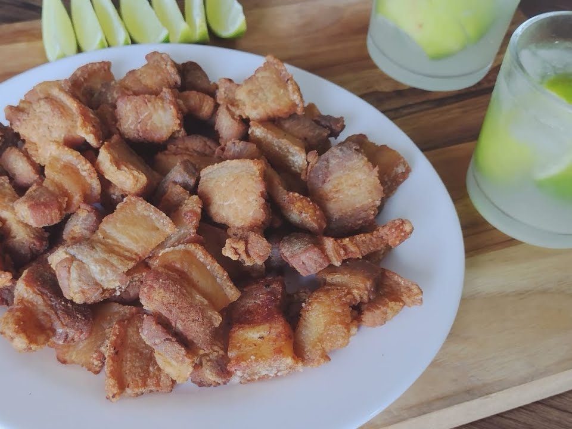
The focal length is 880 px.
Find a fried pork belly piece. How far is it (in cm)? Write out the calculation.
Location: (339, 248)
Endpoints: (282, 257), (412, 231)
Span in the image = √((412 − 282)² + (257 − 231)²) = 133 px
Real span ≈ 6.2 cm
Depth = focal length × real span ÷ span in the image = 880 × 6.2 ÷ 133 = 41.0 cm
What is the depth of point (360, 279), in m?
0.41
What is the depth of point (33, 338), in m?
0.38
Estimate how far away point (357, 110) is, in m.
0.49
